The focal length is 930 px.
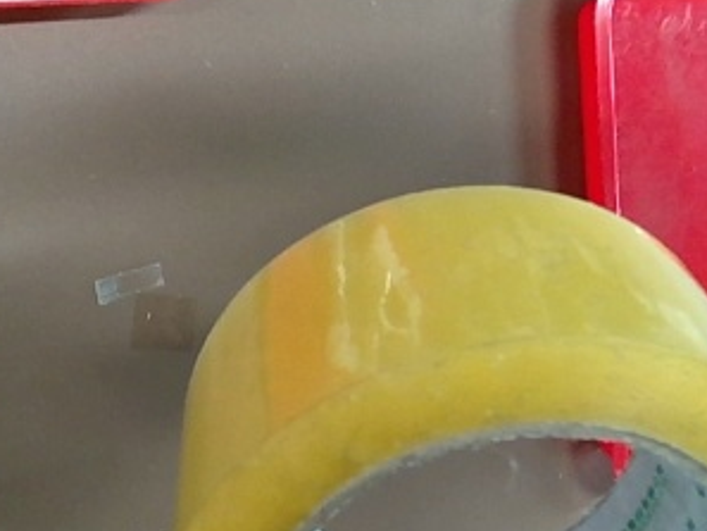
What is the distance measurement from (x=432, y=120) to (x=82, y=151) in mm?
201

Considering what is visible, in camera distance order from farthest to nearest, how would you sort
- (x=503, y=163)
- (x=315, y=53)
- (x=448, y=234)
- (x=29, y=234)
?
(x=503, y=163)
(x=315, y=53)
(x=29, y=234)
(x=448, y=234)

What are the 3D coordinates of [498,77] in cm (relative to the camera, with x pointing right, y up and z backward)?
(8.1, 10.6, -52.5)

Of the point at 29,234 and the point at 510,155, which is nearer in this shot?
the point at 29,234

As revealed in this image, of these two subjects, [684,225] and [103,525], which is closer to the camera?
[103,525]

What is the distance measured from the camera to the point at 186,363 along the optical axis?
41.5cm

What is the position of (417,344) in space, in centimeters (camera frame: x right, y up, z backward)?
(0.8, -1.0, -12.5)

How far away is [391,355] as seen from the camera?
125mm

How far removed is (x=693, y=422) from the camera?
0.13 meters

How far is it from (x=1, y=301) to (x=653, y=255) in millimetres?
277

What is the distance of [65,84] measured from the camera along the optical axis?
0.36m

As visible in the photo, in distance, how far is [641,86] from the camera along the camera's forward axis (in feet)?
2.03

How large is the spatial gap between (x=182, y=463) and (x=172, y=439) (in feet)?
0.91

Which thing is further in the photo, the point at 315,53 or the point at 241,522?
the point at 315,53

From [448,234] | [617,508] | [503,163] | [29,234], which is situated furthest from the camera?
[503,163]

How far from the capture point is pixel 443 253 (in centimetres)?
14.2

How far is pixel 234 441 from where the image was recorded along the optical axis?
132 millimetres

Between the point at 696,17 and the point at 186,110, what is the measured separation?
1.353 feet

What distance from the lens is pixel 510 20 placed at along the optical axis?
1.724 ft

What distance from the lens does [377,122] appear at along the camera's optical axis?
0.47m

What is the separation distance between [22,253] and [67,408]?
69 millimetres

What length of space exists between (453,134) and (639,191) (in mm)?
187

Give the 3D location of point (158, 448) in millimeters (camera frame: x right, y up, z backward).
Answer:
(-88, -82, -411)
